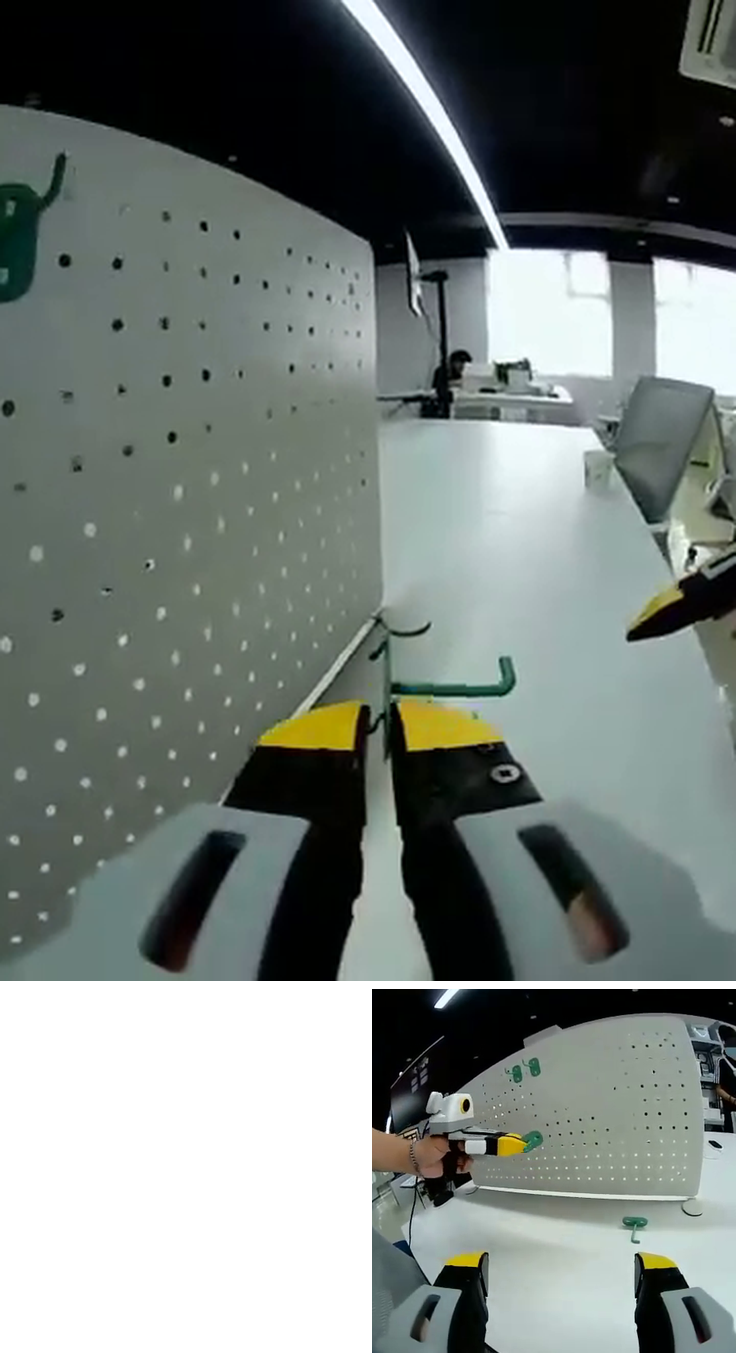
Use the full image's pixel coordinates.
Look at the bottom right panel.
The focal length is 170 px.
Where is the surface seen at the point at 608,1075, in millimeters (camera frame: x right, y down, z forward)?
(99, -175, 259)

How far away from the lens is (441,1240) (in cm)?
32.4

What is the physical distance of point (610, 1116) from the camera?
0.956ft

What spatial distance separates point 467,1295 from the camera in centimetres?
5.4

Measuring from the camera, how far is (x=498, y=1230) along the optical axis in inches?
13.17

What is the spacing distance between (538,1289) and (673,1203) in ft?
0.985

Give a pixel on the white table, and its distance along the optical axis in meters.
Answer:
(557,1250), 0.251 meters

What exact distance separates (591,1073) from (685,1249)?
1.116ft

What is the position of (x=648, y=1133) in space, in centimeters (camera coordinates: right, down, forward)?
(17.3, -7.0, 26.8)

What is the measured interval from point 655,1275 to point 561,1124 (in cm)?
32.5

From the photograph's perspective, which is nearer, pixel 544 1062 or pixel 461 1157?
pixel 461 1157

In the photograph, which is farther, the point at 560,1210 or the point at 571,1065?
the point at 560,1210

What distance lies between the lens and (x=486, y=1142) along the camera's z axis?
23.2cm

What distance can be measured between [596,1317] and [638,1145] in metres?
0.288

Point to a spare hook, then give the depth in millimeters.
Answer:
(634, 1223), 250 millimeters

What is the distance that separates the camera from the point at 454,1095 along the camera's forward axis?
220mm

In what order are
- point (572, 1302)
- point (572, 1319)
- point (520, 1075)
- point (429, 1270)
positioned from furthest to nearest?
point (520, 1075)
point (429, 1270)
point (572, 1302)
point (572, 1319)

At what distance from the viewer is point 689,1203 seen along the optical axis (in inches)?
10.10

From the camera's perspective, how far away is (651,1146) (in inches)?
10.79
